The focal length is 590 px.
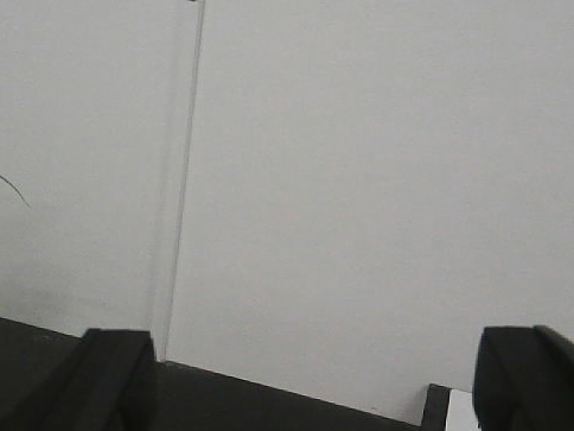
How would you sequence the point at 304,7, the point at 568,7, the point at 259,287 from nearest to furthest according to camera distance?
1. the point at 568,7
2. the point at 304,7
3. the point at 259,287

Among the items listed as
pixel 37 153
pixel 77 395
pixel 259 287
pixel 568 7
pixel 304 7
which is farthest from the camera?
pixel 37 153

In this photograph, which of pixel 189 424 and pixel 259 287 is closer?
pixel 189 424

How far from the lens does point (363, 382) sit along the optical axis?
882mm

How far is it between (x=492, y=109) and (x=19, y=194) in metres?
0.788

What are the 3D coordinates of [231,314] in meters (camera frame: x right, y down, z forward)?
(-0.087, 0.157, 0.939)

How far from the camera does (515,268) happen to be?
0.798 meters

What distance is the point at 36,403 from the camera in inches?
3.61

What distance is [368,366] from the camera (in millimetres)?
877

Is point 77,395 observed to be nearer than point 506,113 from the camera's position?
Yes

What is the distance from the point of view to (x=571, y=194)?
2.521 ft

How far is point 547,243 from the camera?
0.783 m

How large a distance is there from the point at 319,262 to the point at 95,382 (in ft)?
2.601

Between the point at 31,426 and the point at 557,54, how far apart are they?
81.5 cm

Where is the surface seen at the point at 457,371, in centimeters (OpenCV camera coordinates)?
(24.5, 22.4, 83.6)

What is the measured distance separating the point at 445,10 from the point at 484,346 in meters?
0.773

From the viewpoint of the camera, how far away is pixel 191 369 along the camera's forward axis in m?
0.952

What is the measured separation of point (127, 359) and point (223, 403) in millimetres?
788

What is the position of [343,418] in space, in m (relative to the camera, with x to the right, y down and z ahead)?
(0.082, 0.295, 0.852)

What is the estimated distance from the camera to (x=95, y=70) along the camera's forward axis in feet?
3.181

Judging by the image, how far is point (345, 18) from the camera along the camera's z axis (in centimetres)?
83.8

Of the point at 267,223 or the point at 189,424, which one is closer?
the point at 189,424

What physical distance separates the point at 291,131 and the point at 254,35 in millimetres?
154
